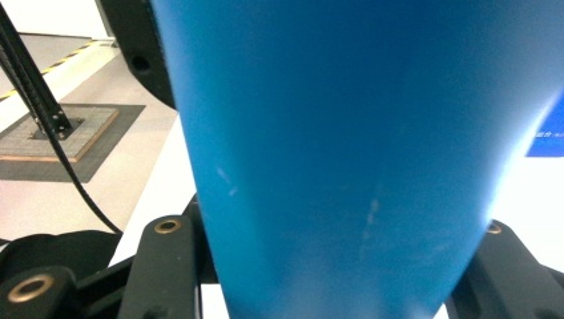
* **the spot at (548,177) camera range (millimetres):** 255
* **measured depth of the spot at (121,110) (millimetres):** 1655
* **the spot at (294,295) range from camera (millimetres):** 64
